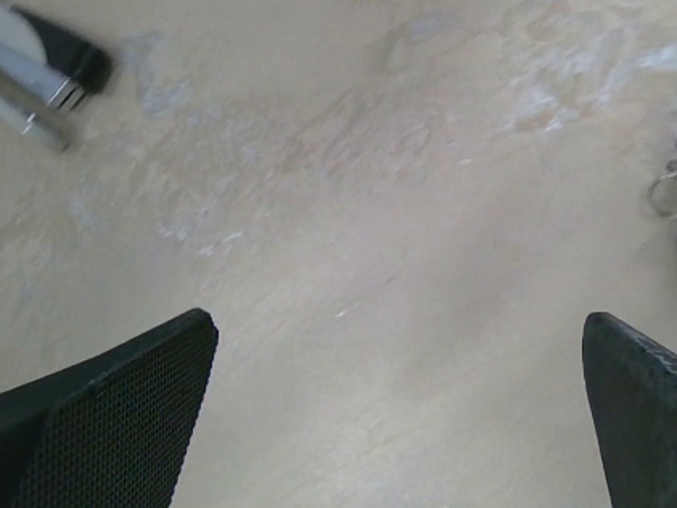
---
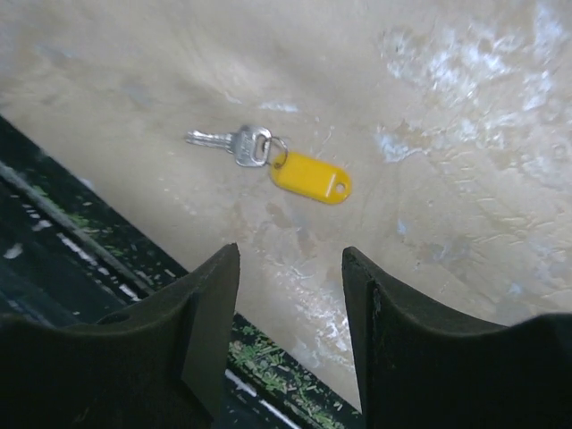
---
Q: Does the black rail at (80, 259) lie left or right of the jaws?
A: left
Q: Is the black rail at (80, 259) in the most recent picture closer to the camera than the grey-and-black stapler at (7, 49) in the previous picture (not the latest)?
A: yep
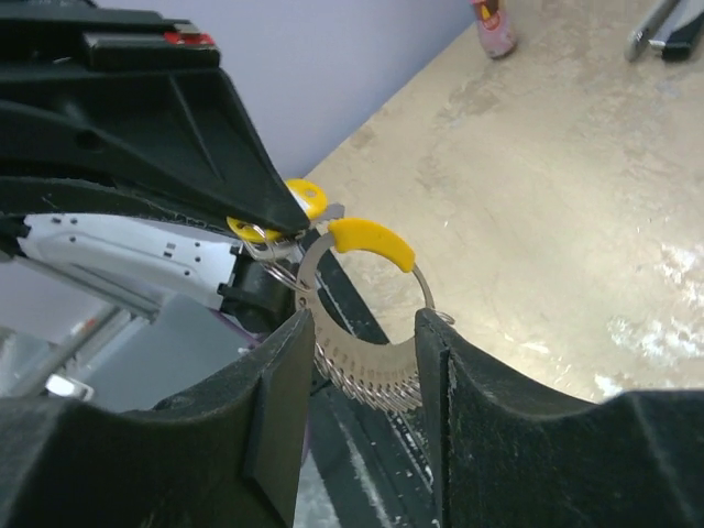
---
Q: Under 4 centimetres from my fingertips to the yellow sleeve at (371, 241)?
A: nope
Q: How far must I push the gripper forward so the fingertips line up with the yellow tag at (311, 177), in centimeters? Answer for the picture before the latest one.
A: 6.9 centimetres
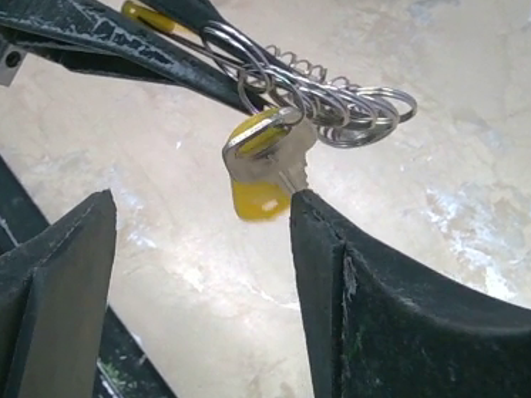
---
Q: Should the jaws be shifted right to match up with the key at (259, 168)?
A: yep
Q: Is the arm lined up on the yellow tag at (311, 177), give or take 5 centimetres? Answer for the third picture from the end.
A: yep
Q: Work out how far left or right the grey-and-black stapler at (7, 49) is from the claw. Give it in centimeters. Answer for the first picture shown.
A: left by 23.2 centimetres
